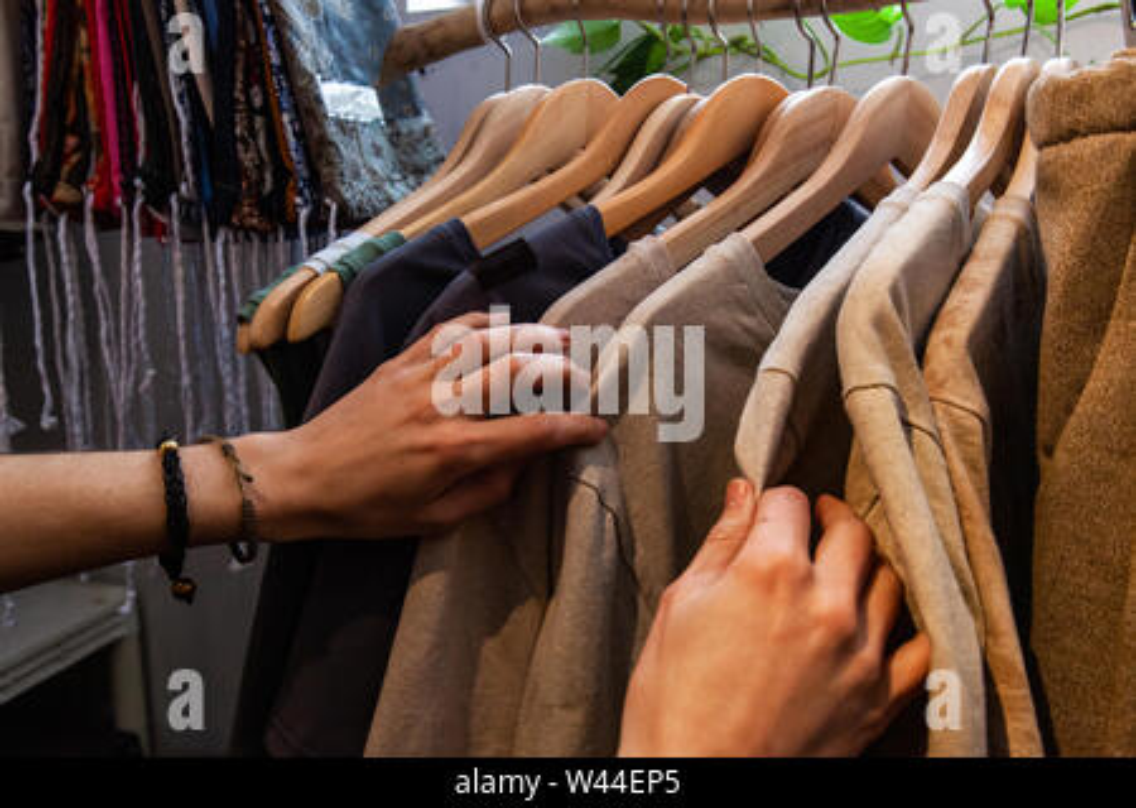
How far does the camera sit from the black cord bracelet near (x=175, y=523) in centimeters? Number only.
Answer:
53.1
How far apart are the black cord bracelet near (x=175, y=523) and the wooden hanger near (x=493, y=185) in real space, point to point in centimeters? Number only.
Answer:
29.0
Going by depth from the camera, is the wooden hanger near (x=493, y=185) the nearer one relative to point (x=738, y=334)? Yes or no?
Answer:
no
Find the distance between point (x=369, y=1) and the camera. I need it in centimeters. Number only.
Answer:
90.4
